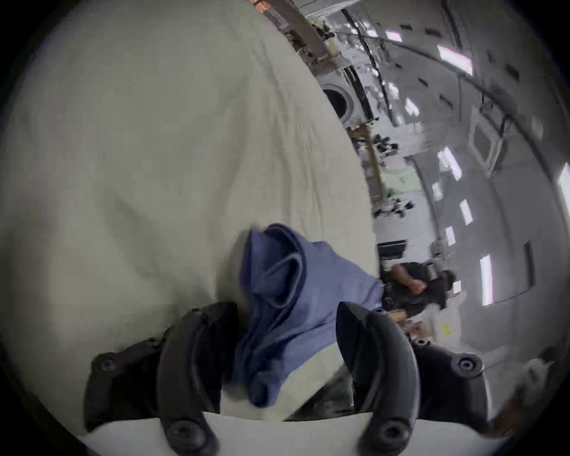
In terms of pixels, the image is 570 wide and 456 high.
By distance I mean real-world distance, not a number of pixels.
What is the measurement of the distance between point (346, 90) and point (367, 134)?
0.522 meters

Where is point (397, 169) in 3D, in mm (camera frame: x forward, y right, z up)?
(4701, 3822, 1998)

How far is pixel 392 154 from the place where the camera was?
557.4 cm

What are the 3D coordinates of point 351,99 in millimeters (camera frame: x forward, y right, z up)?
(1093, 562, 1103)

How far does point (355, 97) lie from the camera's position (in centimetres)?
107.0

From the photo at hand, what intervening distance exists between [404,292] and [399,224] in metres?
4.380

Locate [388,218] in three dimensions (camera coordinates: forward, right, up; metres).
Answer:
(4.590, 3.163, 0.294)

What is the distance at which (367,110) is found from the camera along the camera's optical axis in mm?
1167

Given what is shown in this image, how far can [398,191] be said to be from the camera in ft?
14.418

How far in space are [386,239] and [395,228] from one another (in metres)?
0.472

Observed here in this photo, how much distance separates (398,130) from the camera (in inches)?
196.86

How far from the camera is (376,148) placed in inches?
149.81

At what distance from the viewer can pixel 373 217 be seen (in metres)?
4.325

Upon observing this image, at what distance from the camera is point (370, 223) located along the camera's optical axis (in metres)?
1.038

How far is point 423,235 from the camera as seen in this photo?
4496 mm
